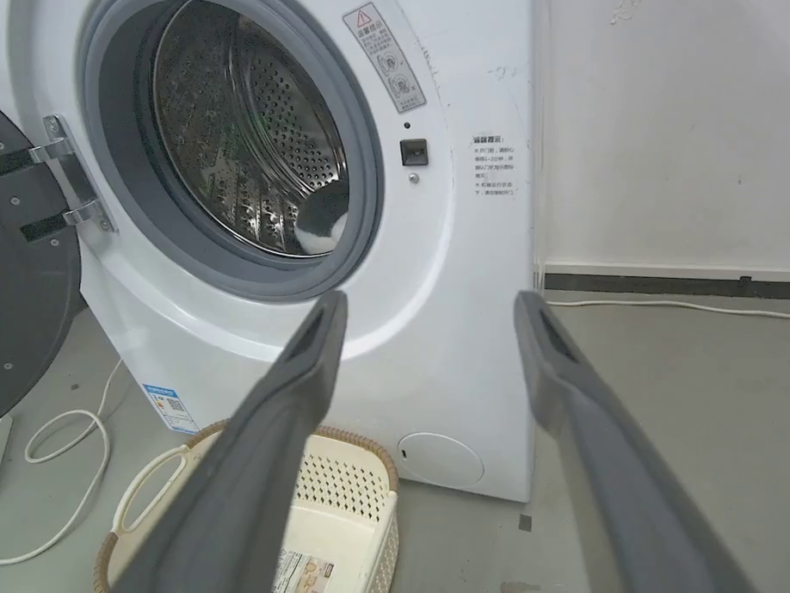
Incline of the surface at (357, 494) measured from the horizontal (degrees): 79
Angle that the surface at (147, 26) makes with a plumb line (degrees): 64
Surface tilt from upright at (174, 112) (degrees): 17
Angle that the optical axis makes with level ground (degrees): 34
